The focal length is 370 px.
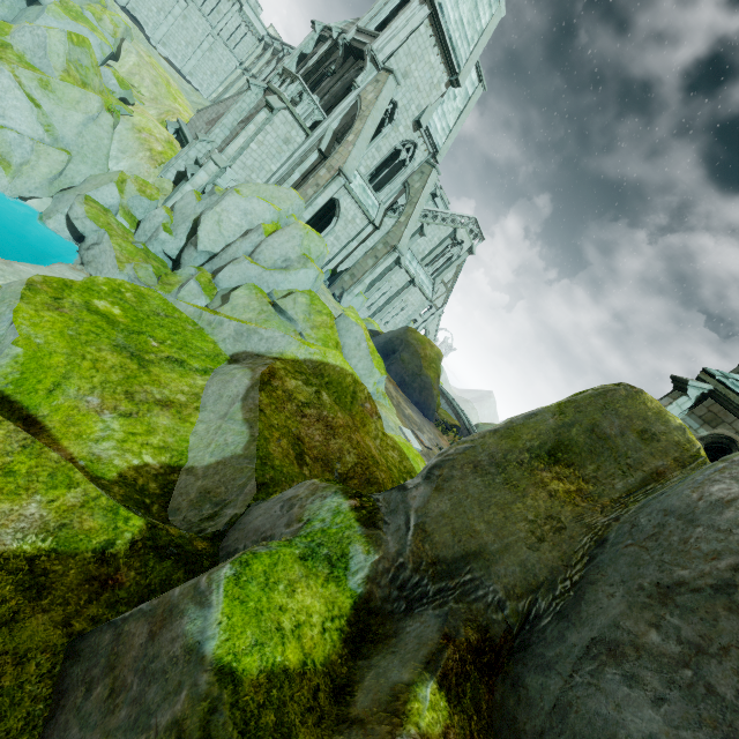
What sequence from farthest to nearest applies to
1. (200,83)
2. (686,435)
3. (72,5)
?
(200,83), (72,5), (686,435)

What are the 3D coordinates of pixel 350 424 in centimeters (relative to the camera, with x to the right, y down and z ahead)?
(-23, 68, 455)

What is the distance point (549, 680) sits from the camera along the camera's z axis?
1.44 m

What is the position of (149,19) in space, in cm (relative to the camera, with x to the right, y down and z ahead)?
(-2428, -3868, 4078)

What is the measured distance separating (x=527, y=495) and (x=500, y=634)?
660mm

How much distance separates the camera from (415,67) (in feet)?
75.3

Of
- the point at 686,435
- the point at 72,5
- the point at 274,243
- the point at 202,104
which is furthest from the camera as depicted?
the point at 202,104

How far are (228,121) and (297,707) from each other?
28584mm

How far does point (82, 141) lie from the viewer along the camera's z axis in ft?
65.3

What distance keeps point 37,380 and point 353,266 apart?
25.8 metres

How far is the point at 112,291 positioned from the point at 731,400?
14583mm

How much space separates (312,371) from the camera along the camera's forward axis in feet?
16.0

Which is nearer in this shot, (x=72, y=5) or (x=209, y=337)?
(x=209, y=337)

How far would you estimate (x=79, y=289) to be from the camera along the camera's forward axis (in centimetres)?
384

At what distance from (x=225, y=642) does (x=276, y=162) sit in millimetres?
26854

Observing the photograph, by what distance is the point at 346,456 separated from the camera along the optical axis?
4047mm

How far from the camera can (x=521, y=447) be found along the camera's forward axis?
220 centimetres

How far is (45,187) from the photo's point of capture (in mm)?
19281

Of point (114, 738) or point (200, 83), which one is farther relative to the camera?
point (200, 83)

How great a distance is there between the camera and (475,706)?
1429 mm

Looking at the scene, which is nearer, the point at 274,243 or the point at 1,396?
the point at 1,396

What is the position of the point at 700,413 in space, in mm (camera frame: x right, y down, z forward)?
(9716, 1306, 10852)

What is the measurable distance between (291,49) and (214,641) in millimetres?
55222
